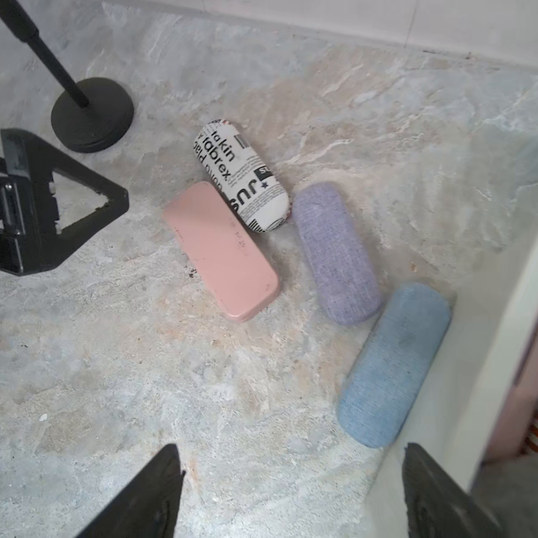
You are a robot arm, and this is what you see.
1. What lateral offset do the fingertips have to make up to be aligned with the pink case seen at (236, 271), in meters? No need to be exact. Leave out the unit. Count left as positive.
0.06
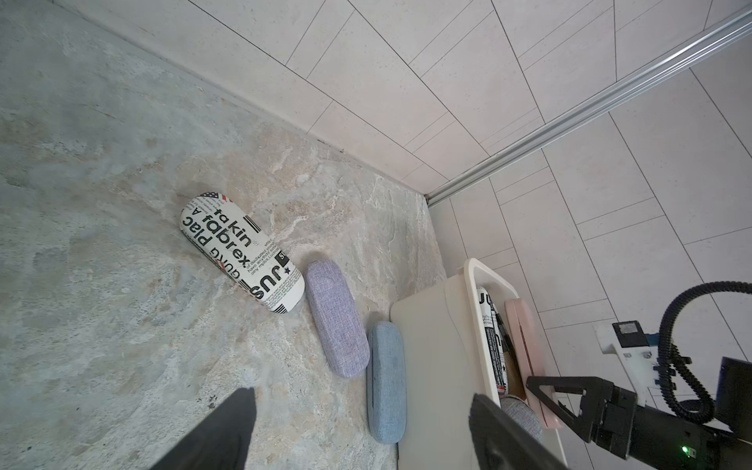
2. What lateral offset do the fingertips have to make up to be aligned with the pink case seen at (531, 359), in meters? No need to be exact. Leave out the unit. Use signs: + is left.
-0.26
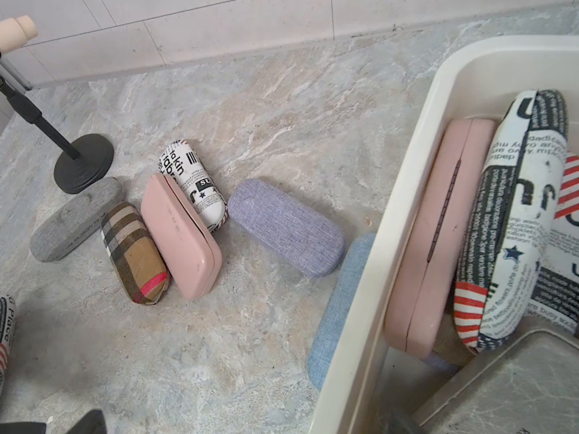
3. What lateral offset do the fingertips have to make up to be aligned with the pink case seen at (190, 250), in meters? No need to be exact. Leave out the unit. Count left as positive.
0.06
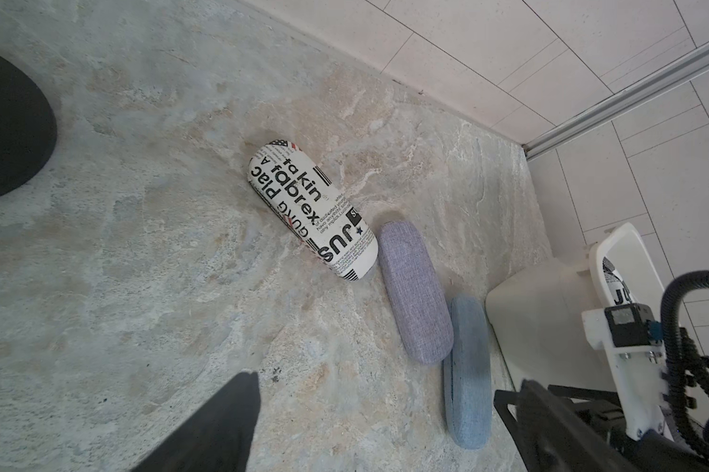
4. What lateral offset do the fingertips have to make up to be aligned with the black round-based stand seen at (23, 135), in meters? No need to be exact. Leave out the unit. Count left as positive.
0.25
